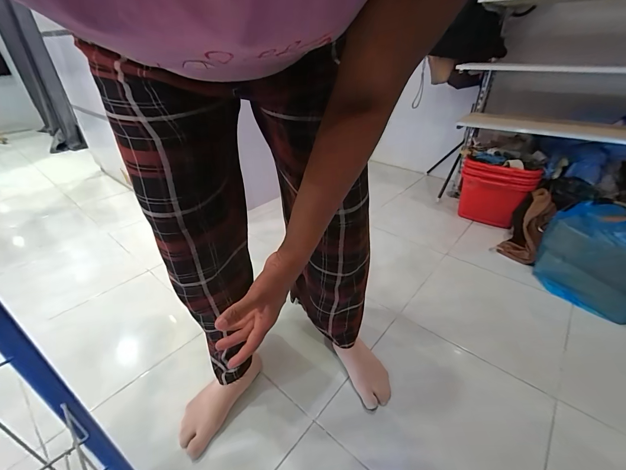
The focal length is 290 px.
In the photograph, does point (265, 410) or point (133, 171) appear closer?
point (133, 171)

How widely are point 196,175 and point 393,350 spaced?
684 millimetres

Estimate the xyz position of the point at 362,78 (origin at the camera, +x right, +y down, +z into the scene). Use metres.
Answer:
(0.055, -0.176, 0.332)

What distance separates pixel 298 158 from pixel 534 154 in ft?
4.120

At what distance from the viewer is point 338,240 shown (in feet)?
1.639

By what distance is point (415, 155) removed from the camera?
1724 mm

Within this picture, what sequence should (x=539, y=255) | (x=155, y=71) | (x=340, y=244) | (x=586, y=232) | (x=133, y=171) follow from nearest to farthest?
(x=155, y=71) → (x=133, y=171) → (x=340, y=244) → (x=586, y=232) → (x=539, y=255)

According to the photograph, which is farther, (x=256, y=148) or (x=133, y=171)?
(x=256, y=148)

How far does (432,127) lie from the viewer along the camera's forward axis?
1.655 metres

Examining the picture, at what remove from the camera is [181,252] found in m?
0.482

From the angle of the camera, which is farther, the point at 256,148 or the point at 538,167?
the point at 538,167

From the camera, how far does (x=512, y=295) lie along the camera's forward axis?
4.006ft

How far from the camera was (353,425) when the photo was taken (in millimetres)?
639

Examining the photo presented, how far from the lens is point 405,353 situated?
81.3 cm

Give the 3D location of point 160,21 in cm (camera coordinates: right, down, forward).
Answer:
(-8.8, -12.3, 17.0)

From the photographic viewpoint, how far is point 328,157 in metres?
0.377

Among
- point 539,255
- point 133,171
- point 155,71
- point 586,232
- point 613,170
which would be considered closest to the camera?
point 155,71

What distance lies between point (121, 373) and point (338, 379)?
0.595 metres

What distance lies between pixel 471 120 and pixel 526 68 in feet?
1.162

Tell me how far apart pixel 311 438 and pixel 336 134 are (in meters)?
0.606

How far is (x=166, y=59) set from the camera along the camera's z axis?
22.8 centimetres

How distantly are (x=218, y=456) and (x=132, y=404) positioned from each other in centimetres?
23.3

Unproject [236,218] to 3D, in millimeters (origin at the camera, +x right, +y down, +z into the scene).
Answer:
(-141, -30, 545)
